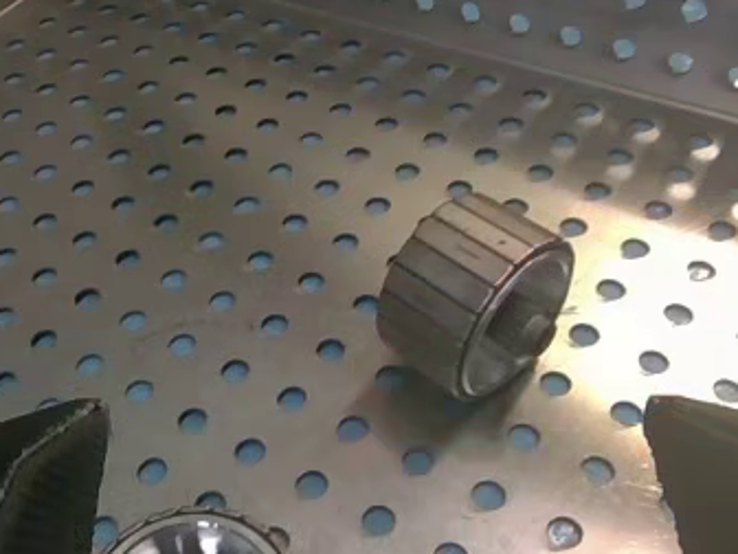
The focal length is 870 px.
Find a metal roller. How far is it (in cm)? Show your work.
Position in the image: (477, 280)
Opposite edges: (420, 368), (531, 221)
Size in the image = sqrt((531 - 420)^2 + (368 - 221)^2) = 184 px
Real size ≈ 3.7 cm
Distance from the camera = focal length * real size / size in the image = 870 * 3.7 / 184 = 17.5 cm
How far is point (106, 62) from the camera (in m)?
0.295
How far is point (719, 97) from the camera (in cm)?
23.6
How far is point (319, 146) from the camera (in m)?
0.252
